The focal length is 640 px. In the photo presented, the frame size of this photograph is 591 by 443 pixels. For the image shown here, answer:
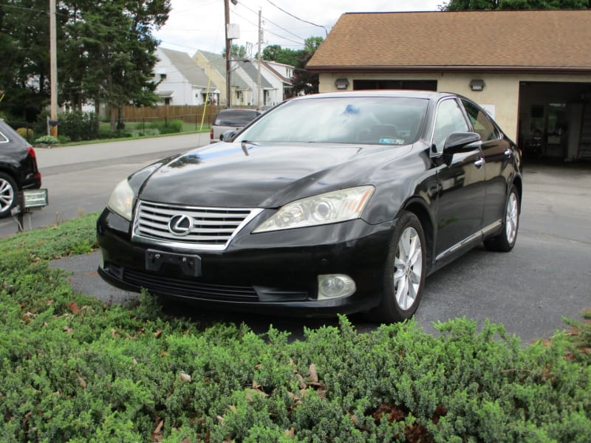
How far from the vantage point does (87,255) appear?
6.45 m

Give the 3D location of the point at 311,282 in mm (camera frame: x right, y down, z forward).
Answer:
(92, 352, 3664)

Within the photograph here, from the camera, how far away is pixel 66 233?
7.28 meters

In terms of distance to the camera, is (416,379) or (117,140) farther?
(117,140)

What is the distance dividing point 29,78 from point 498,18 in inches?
1455

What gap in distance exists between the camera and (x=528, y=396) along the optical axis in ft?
8.52

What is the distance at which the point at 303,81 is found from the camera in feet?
251

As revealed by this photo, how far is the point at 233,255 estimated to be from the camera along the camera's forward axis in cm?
365

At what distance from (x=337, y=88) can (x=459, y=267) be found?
1485cm

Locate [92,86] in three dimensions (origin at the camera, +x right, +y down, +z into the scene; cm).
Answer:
(-1349, -902, 4225)

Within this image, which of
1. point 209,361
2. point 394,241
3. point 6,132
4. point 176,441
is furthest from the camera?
point 6,132

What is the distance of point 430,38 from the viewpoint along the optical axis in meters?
21.2

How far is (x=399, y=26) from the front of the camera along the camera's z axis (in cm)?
2236

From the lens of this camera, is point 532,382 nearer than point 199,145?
Yes

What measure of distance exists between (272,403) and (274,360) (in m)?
0.31

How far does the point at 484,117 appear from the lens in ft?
20.9

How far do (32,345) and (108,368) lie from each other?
22.3 inches

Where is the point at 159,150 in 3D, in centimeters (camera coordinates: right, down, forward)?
(-547, -287, 2561)

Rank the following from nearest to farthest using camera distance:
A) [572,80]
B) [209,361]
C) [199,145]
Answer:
[209,361] → [572,80] → [199,145]

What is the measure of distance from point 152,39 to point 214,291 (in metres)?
47.1

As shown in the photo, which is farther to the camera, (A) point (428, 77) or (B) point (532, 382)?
(A) point (428, 77)

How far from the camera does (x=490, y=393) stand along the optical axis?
2.73 m

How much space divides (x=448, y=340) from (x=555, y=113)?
21745mm
